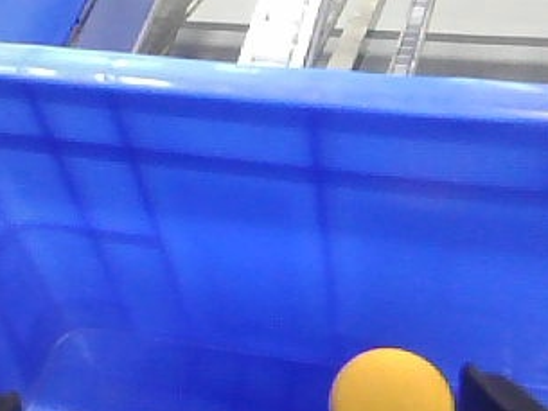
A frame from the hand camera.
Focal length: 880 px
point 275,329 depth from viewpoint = 14.2 inches
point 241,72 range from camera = 10.3 inches
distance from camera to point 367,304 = 12.9 inches
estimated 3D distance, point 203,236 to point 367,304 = 2.6 inches
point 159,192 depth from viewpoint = 11.9 inches
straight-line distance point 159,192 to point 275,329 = 3.5 inches
